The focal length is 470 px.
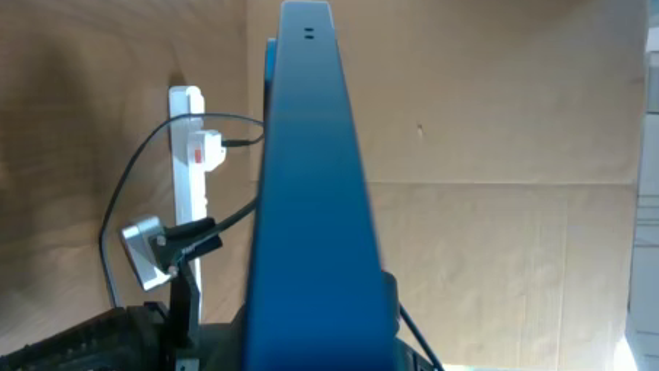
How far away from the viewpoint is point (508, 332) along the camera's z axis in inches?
40.42

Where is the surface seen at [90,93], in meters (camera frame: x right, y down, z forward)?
(-0.213, -0.082, 0.401)

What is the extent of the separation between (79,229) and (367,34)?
70.5 cm

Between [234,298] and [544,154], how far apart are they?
2.172ft

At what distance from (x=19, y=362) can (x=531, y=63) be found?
91.9 centimetres

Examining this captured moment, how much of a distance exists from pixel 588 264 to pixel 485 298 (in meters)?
0.21

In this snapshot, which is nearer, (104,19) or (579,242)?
(104,19)

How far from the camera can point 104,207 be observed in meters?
0.43

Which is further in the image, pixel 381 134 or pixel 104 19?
pixel 381 134

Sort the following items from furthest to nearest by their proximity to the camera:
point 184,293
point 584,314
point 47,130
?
point 584,314
point 47,130
point 184,293

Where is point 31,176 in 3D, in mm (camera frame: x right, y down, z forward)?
(-218, -6, 327)

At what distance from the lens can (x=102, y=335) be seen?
28.0 centimetres

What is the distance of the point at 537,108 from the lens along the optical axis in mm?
928

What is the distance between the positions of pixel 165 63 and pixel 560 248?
0.83m

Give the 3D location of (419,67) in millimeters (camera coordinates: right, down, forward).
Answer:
(175, -233, 937)

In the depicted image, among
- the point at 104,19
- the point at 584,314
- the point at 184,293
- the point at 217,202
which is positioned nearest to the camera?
the point at 184,293

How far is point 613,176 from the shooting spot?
0.94 metres

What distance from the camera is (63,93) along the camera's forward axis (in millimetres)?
361

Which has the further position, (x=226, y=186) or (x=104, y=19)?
(x=226, y=186)

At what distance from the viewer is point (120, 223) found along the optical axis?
45.8 cm

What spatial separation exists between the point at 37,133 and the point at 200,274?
394 mm

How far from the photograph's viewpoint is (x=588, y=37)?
88.9 cm

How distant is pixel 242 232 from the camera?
0.96 m
